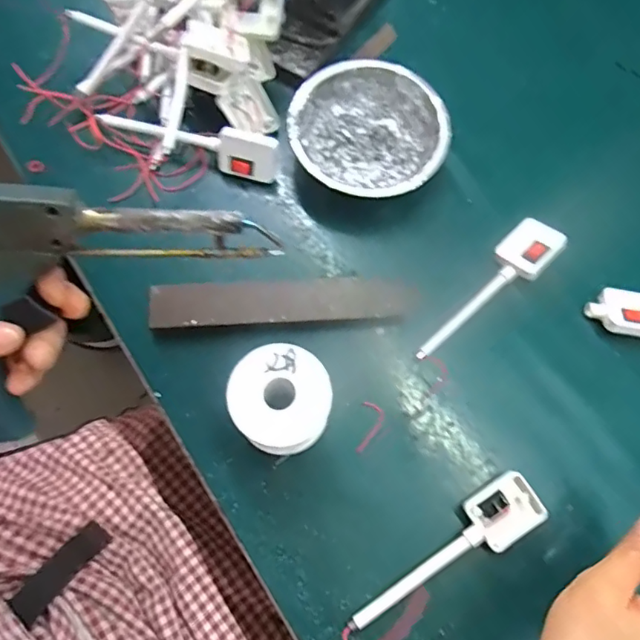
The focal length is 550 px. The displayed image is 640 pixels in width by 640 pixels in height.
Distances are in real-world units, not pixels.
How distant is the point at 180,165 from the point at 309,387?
25.0 centimetres

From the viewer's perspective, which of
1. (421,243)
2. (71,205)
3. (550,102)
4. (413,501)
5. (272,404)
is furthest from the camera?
(550,102)

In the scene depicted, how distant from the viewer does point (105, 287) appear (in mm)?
399

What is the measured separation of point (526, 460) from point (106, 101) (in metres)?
0.45

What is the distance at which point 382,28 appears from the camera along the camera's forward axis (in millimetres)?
515

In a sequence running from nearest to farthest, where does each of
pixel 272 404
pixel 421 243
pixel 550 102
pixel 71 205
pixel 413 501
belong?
pixel 71 205 → pixel 272 404 → pixel 413 501 → pixel 421 243 → pixel 550 102

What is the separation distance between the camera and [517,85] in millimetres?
510

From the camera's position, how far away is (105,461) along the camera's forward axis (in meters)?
0.52

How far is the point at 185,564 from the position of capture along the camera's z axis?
0.48m

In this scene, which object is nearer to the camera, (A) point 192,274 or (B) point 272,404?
(B) point 272,404

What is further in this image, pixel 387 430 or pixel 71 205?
pixel 387 430

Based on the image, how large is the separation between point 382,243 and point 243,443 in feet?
0.66

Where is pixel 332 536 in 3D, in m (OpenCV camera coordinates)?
(0.009, 0.154, 0.388)

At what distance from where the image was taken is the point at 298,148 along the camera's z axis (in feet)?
1.44

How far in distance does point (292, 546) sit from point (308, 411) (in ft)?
0.34

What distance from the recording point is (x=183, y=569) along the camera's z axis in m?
0.48

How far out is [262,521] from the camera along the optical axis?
38.7 cm

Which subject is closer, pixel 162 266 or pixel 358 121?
pixel 162 266

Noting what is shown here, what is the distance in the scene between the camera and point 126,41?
1.522ft

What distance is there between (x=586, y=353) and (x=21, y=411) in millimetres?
407

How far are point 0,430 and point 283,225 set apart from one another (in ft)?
0.84

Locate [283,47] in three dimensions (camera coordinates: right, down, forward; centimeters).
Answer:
(-3.3, -25.2, 50.5)

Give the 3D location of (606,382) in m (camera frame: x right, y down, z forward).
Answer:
(0.226, 0.049, 0.430)
